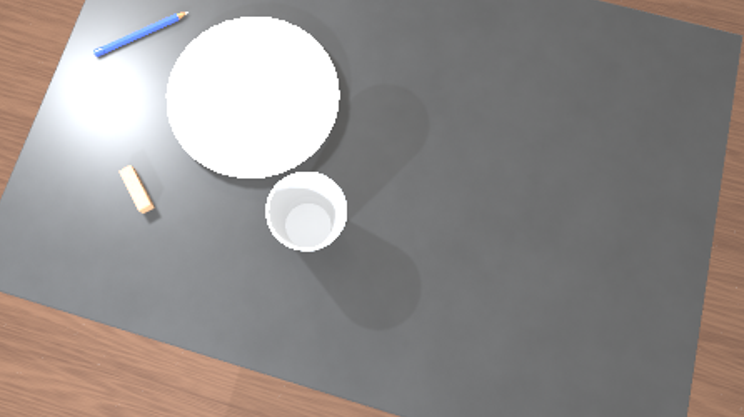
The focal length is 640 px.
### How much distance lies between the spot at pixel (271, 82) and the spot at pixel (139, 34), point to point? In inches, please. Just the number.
7

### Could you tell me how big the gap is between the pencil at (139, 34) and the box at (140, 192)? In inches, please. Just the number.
6

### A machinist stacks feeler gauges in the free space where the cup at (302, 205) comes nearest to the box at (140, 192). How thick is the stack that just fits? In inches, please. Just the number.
5

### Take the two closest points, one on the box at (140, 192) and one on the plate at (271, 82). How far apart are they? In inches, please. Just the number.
2

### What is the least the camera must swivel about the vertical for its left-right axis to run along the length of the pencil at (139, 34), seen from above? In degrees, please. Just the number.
28

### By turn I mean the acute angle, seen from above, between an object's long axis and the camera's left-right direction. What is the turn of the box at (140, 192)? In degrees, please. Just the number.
60

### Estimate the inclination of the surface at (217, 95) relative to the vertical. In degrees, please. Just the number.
90

